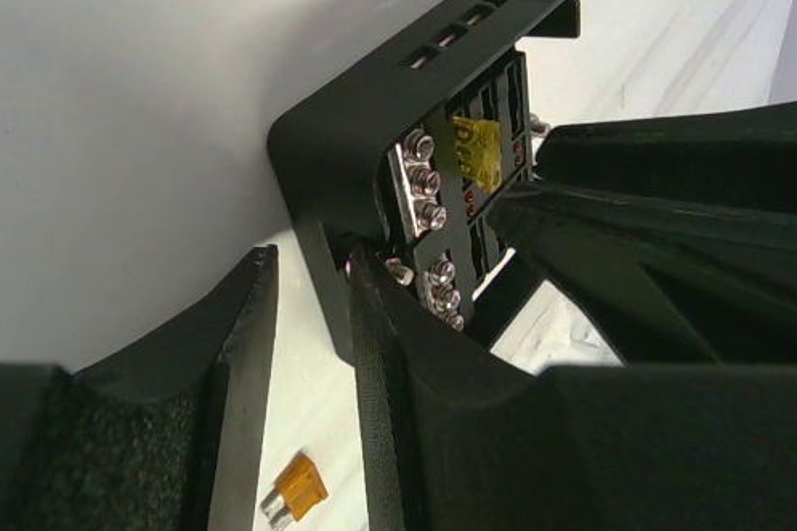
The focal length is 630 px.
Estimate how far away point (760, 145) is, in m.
0.113
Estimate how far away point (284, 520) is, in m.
0.184
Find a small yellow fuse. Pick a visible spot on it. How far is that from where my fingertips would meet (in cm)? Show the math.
Where the fingertips would meet: at (285, 253), depth: about 15.0 cm
Small yellow fuse: at (299, 488), depth: about 18.2 cm
Ahead = object depth - fingertip depth = 18.2 - 15.0 = 3.2 cm
Right of the fingertips: about 0.3 cm
Down from the fingertips: about 7.3 cm
Distance = sqrt(ahead^2 + right^2 + down^2) = sqrt(3.2^2 + 0.3^2 + 7.3^2) = 8.0 cm
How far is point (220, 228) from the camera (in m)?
0.141
